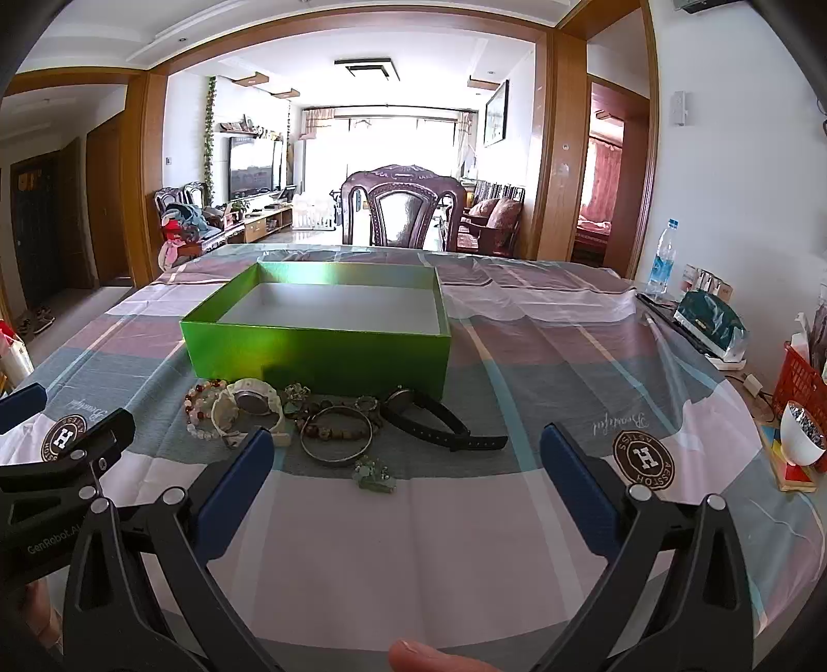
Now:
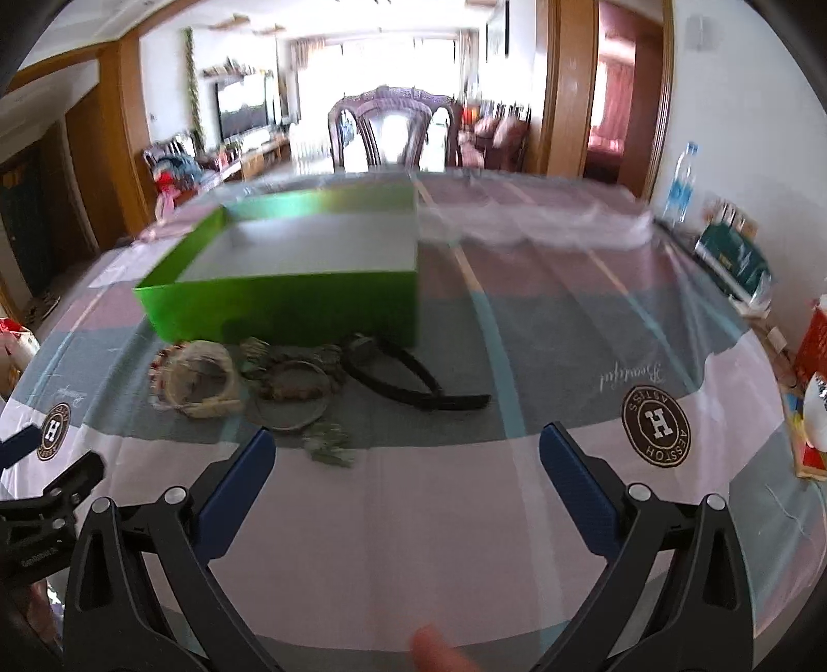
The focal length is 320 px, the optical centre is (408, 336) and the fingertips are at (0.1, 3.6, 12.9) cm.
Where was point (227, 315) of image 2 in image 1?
[268, 359]
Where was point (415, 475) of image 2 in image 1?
[448, 499]
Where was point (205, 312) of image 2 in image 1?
[246, 355]
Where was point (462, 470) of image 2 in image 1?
[487, 495]
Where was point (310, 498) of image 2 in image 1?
[357, 518]
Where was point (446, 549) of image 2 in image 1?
[478, 557]
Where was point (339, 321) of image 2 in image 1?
[374, 376]
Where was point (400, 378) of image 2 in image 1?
[431, 423]
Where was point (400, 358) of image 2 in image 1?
[429, 409]
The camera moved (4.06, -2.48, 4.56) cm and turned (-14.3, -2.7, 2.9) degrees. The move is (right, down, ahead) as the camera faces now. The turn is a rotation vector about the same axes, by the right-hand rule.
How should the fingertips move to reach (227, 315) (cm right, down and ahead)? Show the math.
Match in image 1: (268, 359)
Lens distortion: too large to triangulate
Estimated depth: about 24.1 cm
Right of the camera: about -15.5 cm
Down from the camera: about -1.8 cm
Offset = (right, down, depth) - fingertips = (-15.5, -1.8, 24.1) - (0.1, 3.6, 12.9) = (-15.6, -5.4, 11.2) cm
Between the fingers? no
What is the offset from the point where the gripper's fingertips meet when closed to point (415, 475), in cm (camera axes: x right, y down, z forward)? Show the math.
Match in image 1: (448, 499)
Lens distortion: too large to triangulate
Estimated depth: about 18.6 cm
Right of the camera: about 0.4 cm
Down from the camera: about 8.7 cm
Offset = (right, down, depth) - fingertips = (0.4, 8.7, 18.6) - (0.1, 3.6, 12.9) = (0.3, 5.1, 5.7) cm
Between the fingers? no
